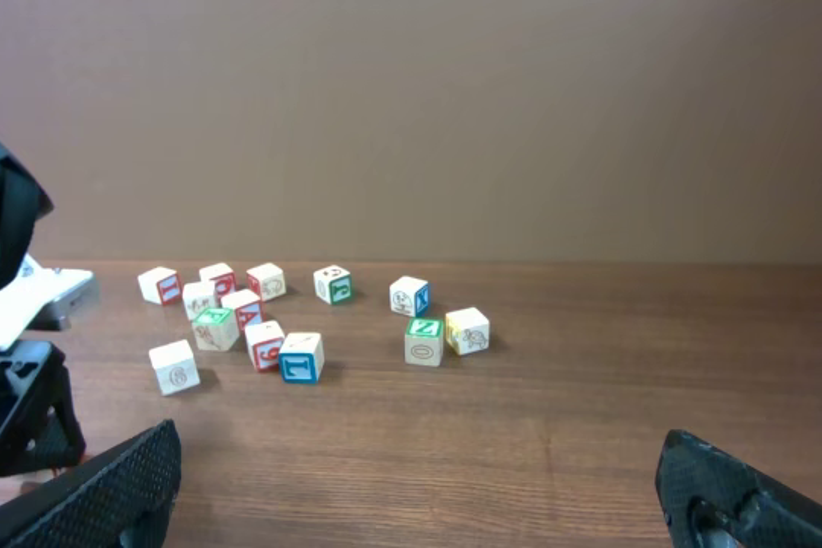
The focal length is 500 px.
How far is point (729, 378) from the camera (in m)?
0.412
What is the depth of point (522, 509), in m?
0.301
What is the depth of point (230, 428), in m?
0.369
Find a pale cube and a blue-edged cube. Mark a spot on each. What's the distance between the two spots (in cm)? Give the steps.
Pale cube: at (172, 358), depth ≈ 40.1 cm
Blue-edged cube: at (300, 352), depth ≈ 40.9 cm
Offset across the image ≈ 10.3 cm
Depth offset = 40.9 − 40.1 = 0.8 cm
Total distance = √(offset across the image² + depth offset²) = √(10.3² + 0.8²) = 10.3 cm
